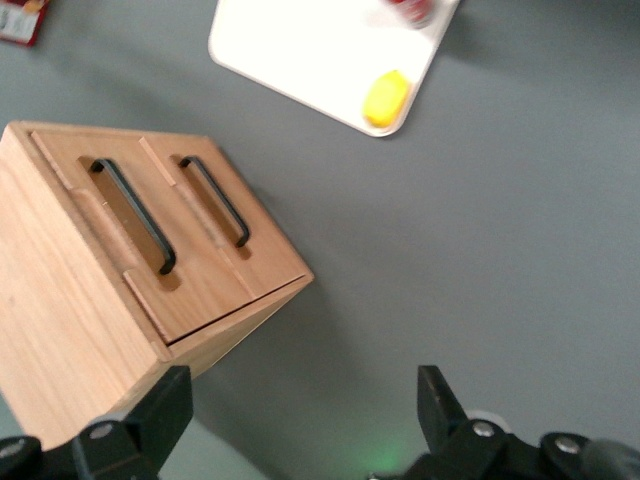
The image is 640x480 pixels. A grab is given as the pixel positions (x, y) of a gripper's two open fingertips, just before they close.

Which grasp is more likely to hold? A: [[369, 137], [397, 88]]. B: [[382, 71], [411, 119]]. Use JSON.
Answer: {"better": "B", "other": "finger_hits_object"}

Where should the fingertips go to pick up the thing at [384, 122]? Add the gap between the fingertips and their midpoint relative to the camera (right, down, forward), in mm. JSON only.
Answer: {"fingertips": [[365, 89], [414, 116]], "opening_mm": 87, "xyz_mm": [95, -202, 564]}

